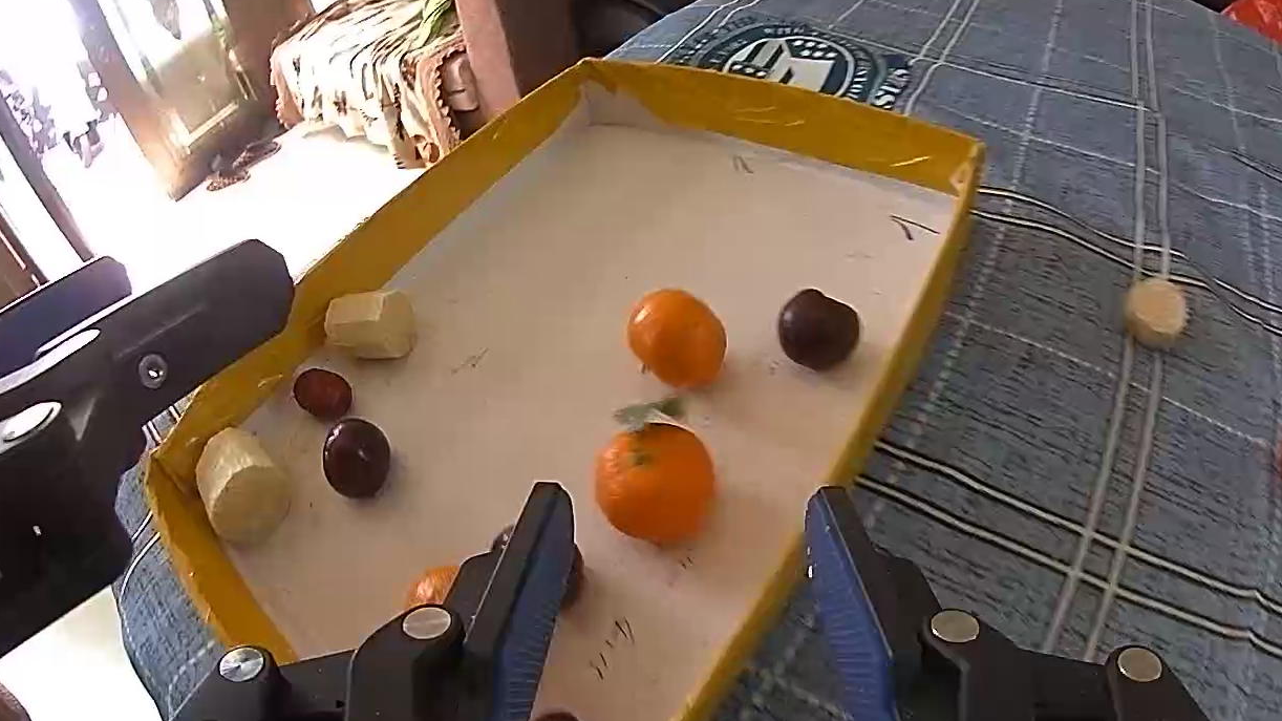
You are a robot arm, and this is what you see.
Operator: Please state how far the yellow tray at pixel (627, 178) has to travel left/right, up/down and forward/back, in directions relative to the camera, to get to the orange at pixel (656, 482). Roughly is fine.
Robot: Right 1 in, down 5 in and back 6 in
Operator: Is the width of the orange at pixel (656, 482) small enough for fingers that open to 3 in?
Robot: Yes
